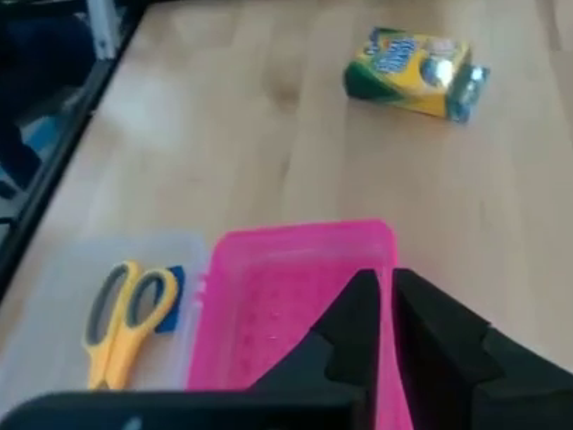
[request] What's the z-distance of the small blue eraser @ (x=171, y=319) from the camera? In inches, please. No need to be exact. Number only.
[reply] 14
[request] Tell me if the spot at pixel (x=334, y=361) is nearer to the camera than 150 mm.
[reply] yep
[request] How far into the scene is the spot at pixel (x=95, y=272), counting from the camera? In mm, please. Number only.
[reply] 400
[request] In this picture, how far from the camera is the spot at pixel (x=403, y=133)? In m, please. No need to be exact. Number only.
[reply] 0.39
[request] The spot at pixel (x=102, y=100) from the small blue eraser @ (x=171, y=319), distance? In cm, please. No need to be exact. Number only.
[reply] 30
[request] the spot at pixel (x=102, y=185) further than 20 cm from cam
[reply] yep
